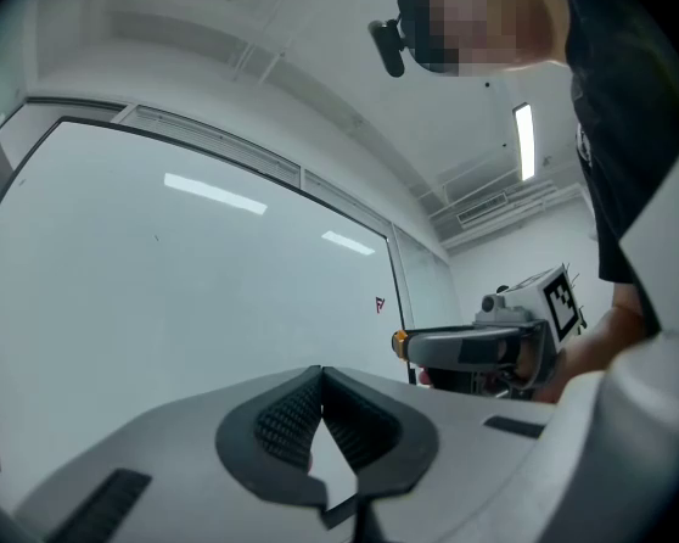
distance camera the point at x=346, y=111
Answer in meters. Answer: 1.66 m
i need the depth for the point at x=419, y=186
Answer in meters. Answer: 2.76 m
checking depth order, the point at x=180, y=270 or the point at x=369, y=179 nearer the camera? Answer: The point at x=180, y=270
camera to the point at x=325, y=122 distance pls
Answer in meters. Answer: 1.71 m
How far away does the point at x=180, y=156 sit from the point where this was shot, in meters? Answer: 0.29 m
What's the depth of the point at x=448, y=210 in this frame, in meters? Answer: 3.15 m
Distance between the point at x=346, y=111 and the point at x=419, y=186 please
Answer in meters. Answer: 1.67 m
